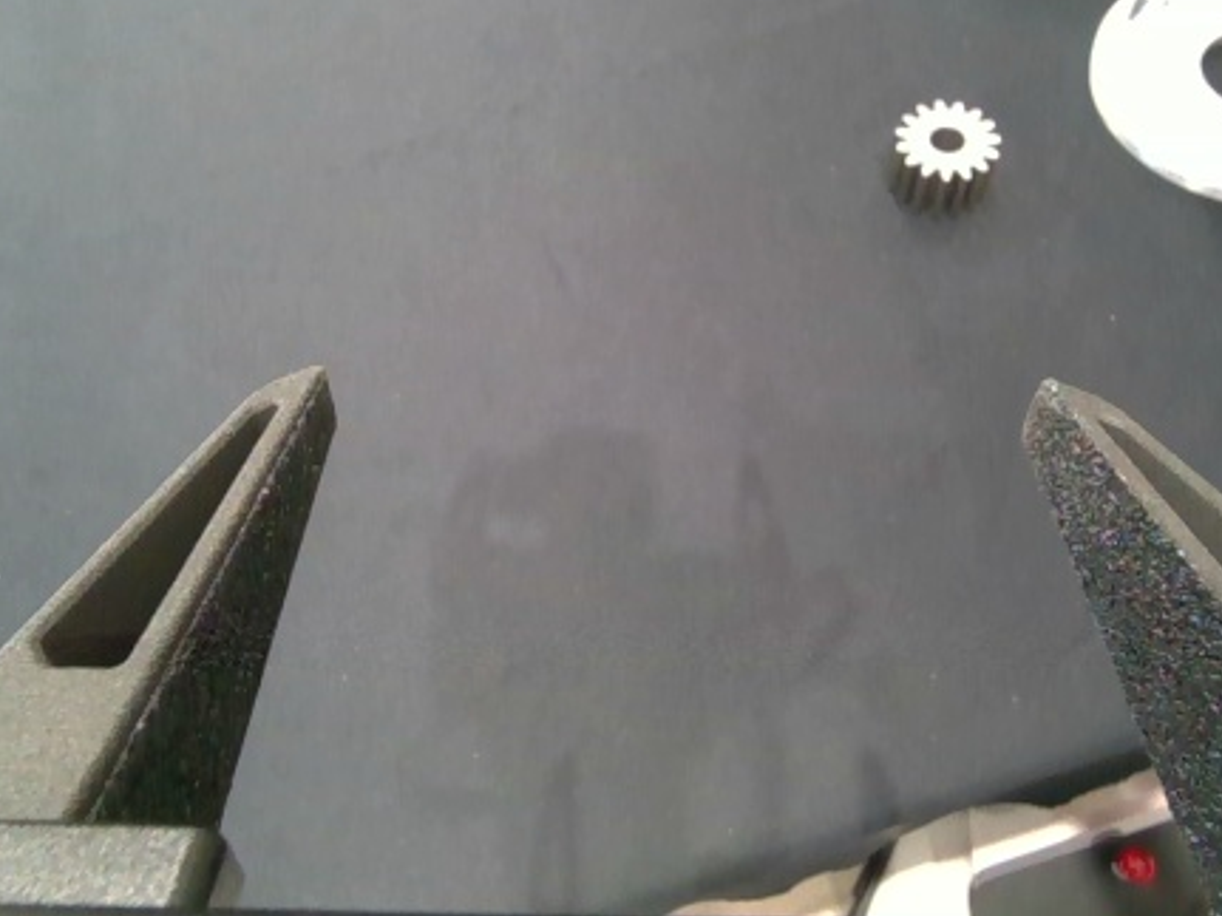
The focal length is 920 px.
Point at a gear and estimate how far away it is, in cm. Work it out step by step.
Pixel: (948, 146)
Edges: (948, 106), (948, 211)
Size in the image = 211 - 106 = 105 px
True size ~ 4.4 cm
Distance = focal length * true size / size in the image = 920 * 4.4 / 105 = 38.6 cm
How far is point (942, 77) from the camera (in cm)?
42.9
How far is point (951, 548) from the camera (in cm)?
33.8
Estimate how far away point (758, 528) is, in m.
0.348
